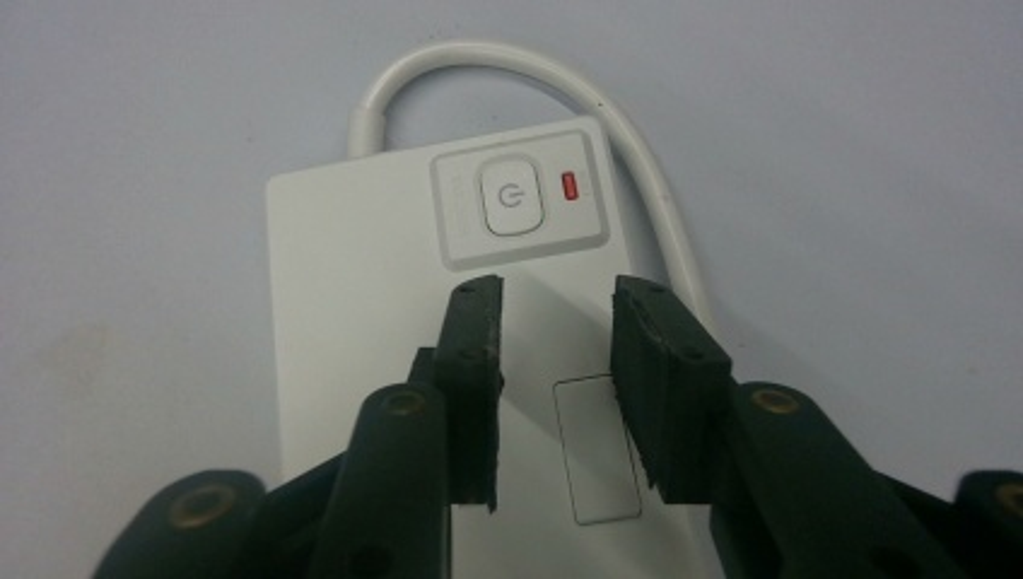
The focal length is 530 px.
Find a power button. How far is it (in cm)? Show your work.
Position in the image: (507, 196)
Edge pixels: (505, 157), (516, 236)
Size in the image = sqrt((516 - 505)**2 + (236 - 157)**2) = 80 px
Actual size ~ 1.9 cm
Distance from the camera = focal length * actual size / size in the image = 530 * 1.9 / 80 = 12.6 cm
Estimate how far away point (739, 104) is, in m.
0.147
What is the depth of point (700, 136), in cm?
14.6
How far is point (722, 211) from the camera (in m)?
0.142
